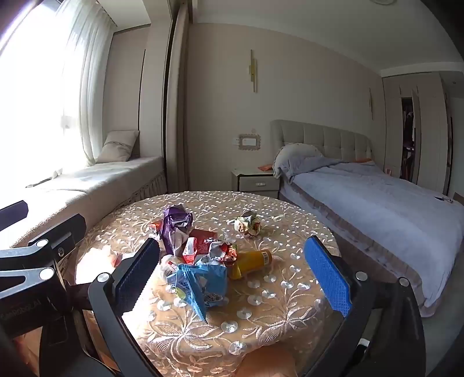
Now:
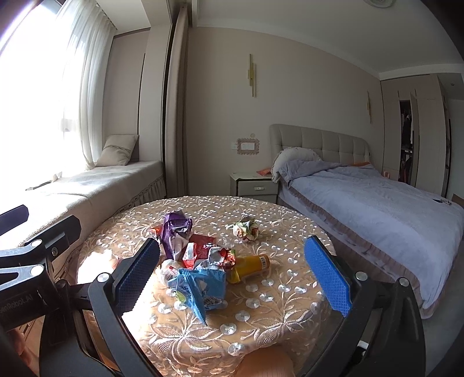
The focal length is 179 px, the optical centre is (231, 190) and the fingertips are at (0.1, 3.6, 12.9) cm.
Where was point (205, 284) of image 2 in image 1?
[206, 280]
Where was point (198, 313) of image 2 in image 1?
[198, 310]
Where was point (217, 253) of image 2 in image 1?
[218, 248]
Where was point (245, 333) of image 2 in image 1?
[246, 332]
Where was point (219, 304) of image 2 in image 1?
[220, 300]
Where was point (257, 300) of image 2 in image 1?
[260, 297]
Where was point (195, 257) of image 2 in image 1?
[195, 252]
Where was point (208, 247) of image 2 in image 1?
[208, 242]
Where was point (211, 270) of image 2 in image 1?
[212, 265]
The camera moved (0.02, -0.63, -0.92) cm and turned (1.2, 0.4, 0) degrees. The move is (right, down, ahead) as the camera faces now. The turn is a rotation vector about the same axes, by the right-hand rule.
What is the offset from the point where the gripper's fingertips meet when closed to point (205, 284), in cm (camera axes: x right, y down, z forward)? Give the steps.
In image 1: (206, 280)
Lens distortion: too large to triangulate
Estimated depth ≈ 22.6 cm
Right of the camera ≈ -3.6 cm
Down from the camera ≈ 13.3 cm
Offset = (right, down, depth) − fingertips = (-3.6, 13.3, 22.6) − (0.1, 3.6, 12.9) = (-3.7, 9.7, 9.7) cm
Between the fingers? no
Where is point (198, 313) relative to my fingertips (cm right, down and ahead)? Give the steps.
In image 1: (198, 310)
Lens distortion: too large to triangulate
Estimated depth ≈ 20.4 cm
Right of the camera ≈ -4.6 cm
Down from the camera ≈ 17.1 cm
Offset = (right, down, depth) − fingertips = (-4.6, 17.1, 20.4) − (0.1, 3.6, 12.9) = (-4.7, 13.5, 7.5) cm
Between the fingers? no
